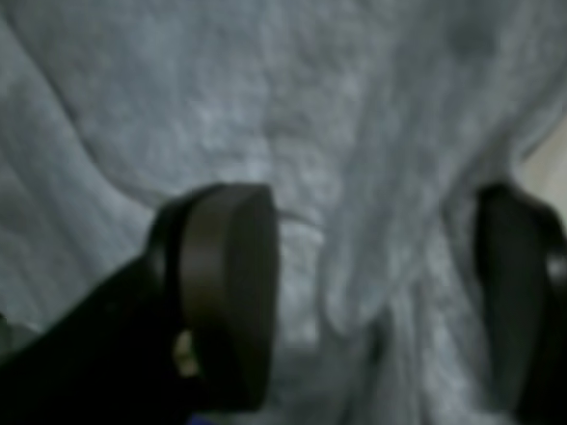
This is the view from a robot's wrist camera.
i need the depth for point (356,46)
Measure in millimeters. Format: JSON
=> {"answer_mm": 125}
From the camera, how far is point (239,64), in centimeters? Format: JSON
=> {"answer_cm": 14.0}
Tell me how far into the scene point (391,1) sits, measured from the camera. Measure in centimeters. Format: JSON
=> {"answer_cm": 12.2}
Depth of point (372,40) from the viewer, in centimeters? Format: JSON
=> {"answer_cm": 12.3}
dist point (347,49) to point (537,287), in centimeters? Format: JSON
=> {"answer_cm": 7.3}
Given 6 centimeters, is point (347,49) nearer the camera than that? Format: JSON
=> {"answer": false}
